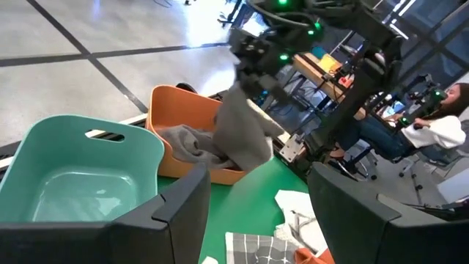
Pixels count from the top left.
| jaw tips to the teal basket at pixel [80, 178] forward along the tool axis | 274 mm |
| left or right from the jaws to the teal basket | Left |
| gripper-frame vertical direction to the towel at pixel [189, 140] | Down |
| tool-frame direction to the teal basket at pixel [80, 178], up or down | Down |
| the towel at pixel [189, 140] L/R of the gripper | Left |
